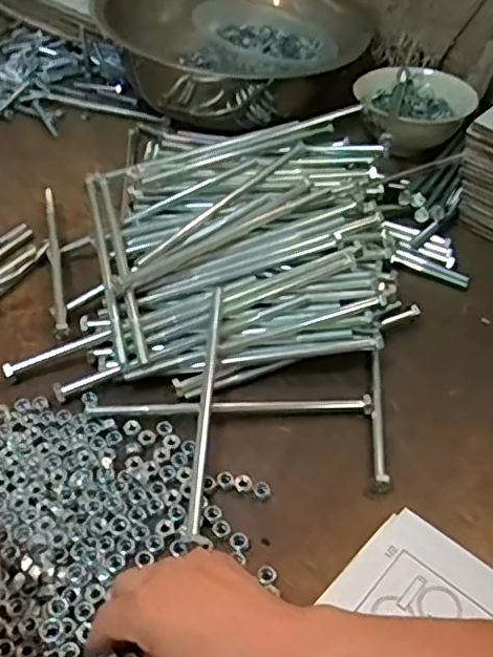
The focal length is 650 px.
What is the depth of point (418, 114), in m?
0.773
